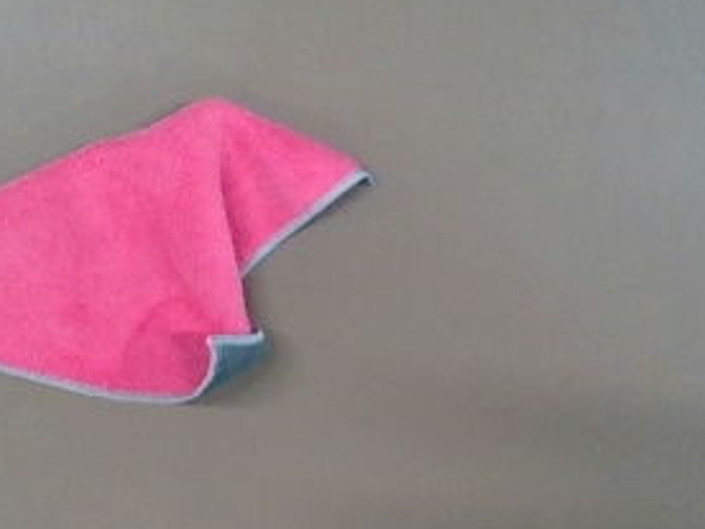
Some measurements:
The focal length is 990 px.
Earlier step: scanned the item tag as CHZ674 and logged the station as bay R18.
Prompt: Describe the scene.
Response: A bright pink cloth with a pale edge lies crumpled on a plain grey-brown surface, running out of view on the left. One corner is folded up, showing a teal underside. The rest of the surface is empty.

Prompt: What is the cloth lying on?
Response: A plain grey-brown surface

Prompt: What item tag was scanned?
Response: The scanned item tag was CHZ674.

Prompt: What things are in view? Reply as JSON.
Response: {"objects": ["pink cloth", "grey-brown surface"]}

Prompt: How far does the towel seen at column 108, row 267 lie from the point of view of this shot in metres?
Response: 0.553 metres

